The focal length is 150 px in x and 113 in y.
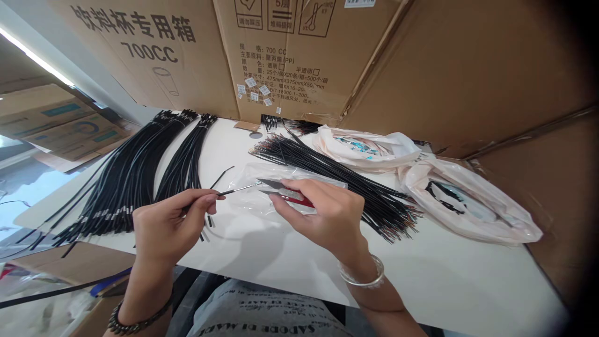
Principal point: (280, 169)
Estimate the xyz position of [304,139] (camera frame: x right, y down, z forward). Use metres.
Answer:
(0.092, -0.153, 0.574)

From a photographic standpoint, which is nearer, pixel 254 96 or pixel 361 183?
pixel 361 183

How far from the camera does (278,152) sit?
19.69 inches

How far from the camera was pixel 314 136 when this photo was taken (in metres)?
0.580

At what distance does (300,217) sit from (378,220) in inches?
13.50

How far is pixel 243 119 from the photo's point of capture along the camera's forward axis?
1.969 ft

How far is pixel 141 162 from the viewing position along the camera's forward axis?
41.7cm

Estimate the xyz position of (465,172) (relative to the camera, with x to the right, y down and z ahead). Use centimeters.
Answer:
(53.4, 1.6, 43.1)

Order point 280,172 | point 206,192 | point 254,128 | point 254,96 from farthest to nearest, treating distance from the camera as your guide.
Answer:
point 254,128 > point 254,96 > point 280,172 > point 206,192

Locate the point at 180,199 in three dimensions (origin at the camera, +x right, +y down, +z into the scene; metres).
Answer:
(-0.103, 0.042, 0.153)

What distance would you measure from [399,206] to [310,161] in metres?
0.283

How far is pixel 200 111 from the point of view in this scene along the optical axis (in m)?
0.614

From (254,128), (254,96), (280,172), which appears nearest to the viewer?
(280,172)

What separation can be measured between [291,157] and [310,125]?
0.785ft

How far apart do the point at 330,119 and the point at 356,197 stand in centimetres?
44.3

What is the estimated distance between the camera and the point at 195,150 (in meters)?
0.487

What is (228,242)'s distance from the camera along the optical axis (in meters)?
0.338

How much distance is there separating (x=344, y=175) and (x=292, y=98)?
1.168ft

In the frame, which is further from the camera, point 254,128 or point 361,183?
point 254,128

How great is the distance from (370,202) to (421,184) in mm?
194

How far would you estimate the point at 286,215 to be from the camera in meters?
0.160

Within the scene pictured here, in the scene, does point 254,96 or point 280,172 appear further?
point 254,96

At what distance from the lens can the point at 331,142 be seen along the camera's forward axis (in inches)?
18.63
